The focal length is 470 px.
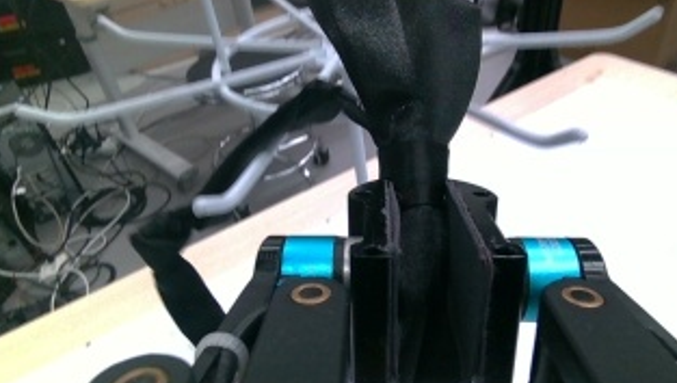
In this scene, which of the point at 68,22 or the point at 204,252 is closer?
the point at 204,252

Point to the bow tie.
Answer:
(399, 37)

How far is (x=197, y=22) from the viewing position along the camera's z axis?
178.6cm

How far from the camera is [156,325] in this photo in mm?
342

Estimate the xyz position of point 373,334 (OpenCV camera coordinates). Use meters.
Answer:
(0.006, 0.024, 0.079)

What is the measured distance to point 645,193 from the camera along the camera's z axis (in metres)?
0.39

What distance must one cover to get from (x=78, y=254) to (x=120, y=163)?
451mm

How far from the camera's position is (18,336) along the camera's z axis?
14.73 inches

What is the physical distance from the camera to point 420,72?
8.8 centimetres

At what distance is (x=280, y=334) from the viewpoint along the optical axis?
0.203 ft

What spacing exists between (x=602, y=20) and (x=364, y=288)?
2.16 meters

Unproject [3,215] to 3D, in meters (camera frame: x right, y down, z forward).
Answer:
(-0.850, 0.061, 1.250)

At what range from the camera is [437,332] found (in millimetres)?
85

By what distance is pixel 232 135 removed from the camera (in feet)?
5.88

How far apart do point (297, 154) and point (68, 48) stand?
141.5cm

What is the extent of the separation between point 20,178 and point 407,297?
61.62 inches

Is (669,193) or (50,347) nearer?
(50,347)

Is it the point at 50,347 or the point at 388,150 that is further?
the point at 50,347
